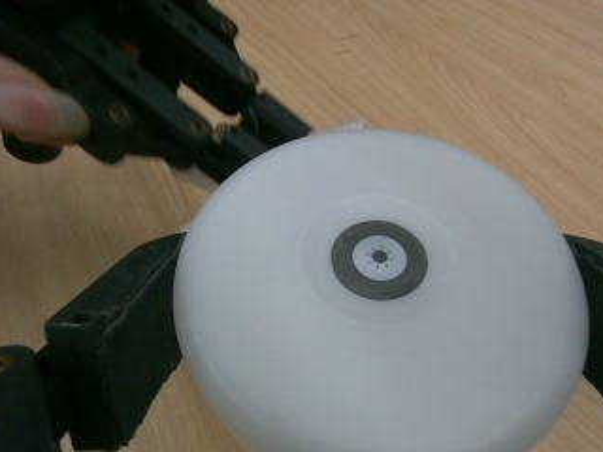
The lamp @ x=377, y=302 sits 71mm from the camera.
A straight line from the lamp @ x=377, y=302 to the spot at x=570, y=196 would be 233mm long.
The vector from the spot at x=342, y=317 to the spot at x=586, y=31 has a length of 443mm.
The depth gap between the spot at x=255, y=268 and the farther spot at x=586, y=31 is 289mm.
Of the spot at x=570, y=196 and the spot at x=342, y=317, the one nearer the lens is the spot at x=342, y=317.
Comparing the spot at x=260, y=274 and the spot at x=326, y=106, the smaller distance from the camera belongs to the spot at x=260, y=274.
